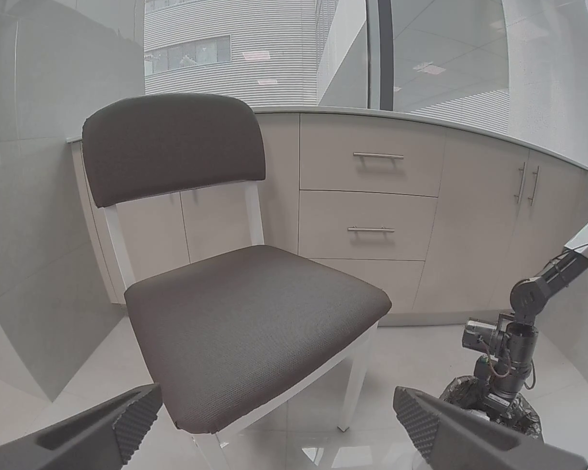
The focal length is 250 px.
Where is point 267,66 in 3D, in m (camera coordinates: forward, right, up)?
(1.109, -0.113, 0.825)

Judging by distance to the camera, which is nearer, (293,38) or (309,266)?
(309,266)

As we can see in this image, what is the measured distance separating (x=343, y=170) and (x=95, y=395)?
1059mm

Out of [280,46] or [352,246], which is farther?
[280,46]

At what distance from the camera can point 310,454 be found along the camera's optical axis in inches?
19.06

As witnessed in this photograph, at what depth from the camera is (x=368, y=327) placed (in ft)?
1.163

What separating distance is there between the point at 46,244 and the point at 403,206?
1.130 metres

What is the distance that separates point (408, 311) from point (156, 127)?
986 mm

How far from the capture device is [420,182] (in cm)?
74.3

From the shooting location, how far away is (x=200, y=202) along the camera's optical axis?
2.482ft

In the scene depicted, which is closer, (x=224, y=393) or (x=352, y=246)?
(x=224, y=393)

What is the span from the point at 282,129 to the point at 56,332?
95.7 cm

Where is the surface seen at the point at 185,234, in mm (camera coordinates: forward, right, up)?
(787, -356, 8)

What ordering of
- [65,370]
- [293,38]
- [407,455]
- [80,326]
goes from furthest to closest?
1. [293,38]
2. [80,326]
3. [65,370]
4. [407,455]

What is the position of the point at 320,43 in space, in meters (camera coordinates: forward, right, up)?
(1.073, 0.143, 0.933)

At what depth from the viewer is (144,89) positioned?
1.098 m

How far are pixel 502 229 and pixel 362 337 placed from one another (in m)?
0.816

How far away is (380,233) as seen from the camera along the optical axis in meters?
0.800

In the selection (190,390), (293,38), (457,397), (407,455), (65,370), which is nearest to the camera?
(190,390)

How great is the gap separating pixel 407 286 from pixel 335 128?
59.4 centimetres

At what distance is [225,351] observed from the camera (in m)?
0.266

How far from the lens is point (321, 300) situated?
1.243 ft

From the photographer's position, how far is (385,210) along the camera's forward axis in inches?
30.49
